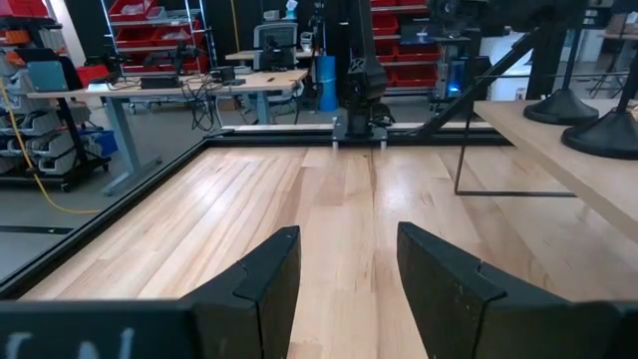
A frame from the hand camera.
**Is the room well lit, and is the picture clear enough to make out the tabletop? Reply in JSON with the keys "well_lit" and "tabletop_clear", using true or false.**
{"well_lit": true, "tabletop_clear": true}

**In this picture, how far from the camera is the spot at pixel <158, 151>? Round it.**
About 336 cm from the camera.

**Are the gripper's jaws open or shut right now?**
Open, with a gap between them.

**Is the camera closer to the spot at pixel <387, 222> than to the spot near <518, 115>?**
No

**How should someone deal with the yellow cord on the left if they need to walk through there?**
Step over it carefully or move it aside so nobody trips on it.

